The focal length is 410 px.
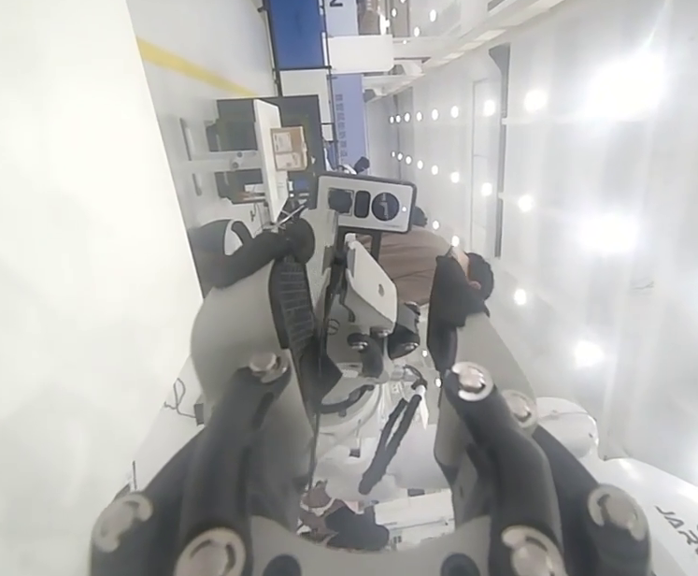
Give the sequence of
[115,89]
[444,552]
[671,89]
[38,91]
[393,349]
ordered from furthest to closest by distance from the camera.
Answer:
[671,89], [115,89], [38,91], [393,349], [444,552]

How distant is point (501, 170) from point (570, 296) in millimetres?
2307

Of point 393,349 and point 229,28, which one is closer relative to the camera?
point 393,349

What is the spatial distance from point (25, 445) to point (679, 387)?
5.36 meters

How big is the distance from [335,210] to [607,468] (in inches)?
16.38

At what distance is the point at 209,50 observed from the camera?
133.25 inches

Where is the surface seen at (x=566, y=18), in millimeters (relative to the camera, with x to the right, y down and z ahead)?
(2805, -3438, 5018)

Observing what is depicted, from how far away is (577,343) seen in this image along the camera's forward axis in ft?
17.34

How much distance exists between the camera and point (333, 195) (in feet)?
0.85

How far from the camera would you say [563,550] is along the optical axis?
0.07m

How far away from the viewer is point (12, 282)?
36.0 centimetres

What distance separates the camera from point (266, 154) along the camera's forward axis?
2.10 metres

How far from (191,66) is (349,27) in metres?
4.07

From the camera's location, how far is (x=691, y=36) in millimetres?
3656

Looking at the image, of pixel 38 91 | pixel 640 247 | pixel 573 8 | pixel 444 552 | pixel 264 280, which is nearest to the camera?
pixel 444 552

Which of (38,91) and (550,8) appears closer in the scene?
(38,91)

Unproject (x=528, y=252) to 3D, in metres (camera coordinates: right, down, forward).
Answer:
(2.710, -0.537, 5.969)

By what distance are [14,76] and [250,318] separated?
0.42 meters

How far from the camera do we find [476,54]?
645.6 centimetres

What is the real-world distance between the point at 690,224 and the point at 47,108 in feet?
16.57

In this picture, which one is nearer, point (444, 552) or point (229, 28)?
point (444, 552)

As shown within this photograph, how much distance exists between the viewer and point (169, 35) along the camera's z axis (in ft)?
8.53

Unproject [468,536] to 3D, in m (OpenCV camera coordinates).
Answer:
(0.019, 0.039, 0.065)
